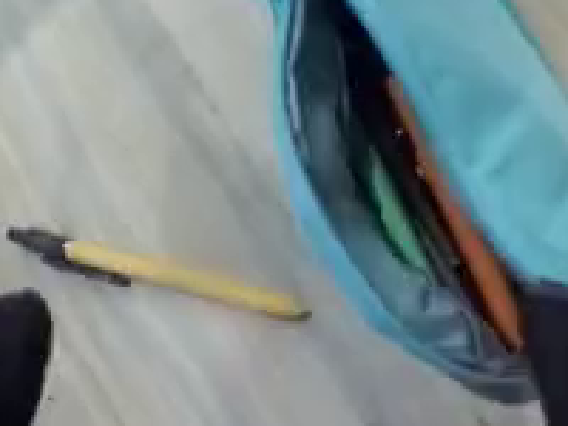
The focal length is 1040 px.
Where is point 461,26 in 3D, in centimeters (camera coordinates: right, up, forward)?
(6.1, 6.4, 36.0)

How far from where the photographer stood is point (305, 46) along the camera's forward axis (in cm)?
36.1

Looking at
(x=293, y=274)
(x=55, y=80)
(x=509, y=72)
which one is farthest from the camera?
(x=55, y=80)

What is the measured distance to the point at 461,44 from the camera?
35.0 cm

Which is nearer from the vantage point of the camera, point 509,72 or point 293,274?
point 509,72

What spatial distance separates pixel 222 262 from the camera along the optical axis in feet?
1.463

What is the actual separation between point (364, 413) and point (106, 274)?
129 mm

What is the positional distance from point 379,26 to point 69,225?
0.640 ft

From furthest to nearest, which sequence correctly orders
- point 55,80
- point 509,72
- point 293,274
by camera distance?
point 55,80 > point 293,274 > point 509,72

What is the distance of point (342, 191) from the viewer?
37.5 centimetres

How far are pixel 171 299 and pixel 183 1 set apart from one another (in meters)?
0.139

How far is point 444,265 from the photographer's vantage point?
0.382 metres

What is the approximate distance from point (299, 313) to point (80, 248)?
105 mm

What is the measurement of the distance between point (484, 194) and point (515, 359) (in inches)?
2.46

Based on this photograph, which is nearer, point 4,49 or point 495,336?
point 495,336

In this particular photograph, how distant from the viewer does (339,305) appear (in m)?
0.425

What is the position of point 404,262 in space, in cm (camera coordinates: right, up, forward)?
(4.3, -1.8, 36.9)

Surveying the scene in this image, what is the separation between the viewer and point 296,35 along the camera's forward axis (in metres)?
0.359

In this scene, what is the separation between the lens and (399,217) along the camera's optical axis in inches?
15.39

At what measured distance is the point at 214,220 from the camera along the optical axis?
0.451 metres

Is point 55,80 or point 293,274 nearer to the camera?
point 293,274

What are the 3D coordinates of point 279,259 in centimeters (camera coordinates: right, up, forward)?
(-0.2, -2.0, 43.8)

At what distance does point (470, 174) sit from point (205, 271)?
151 millimetres
